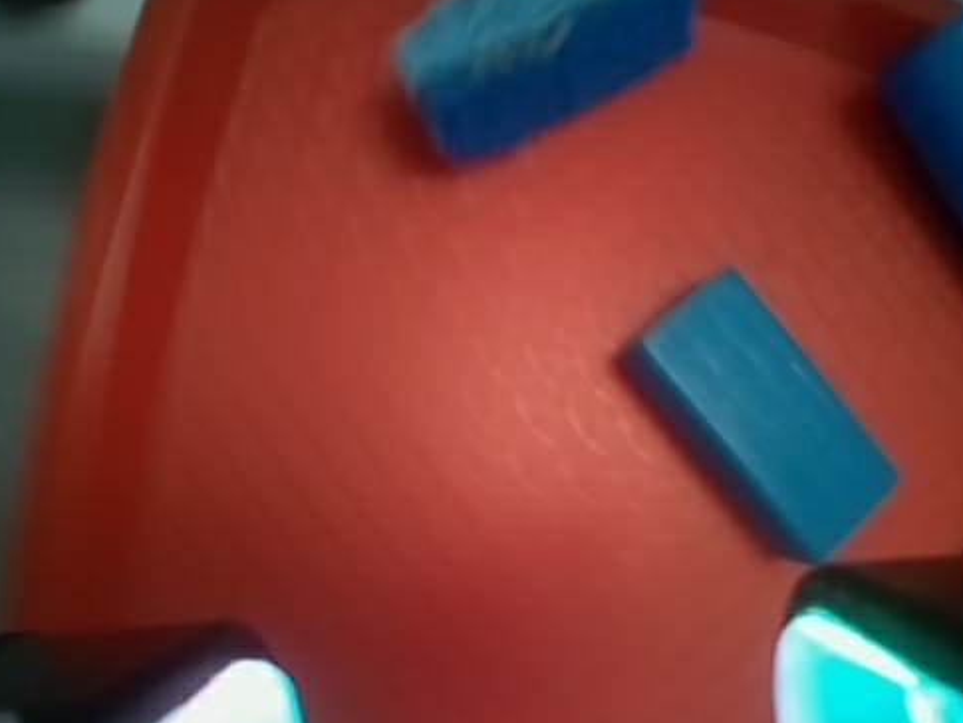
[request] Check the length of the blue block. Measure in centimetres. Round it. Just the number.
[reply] 6
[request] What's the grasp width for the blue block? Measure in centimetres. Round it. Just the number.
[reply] 3
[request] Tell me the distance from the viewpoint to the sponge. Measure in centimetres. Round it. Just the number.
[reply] 13
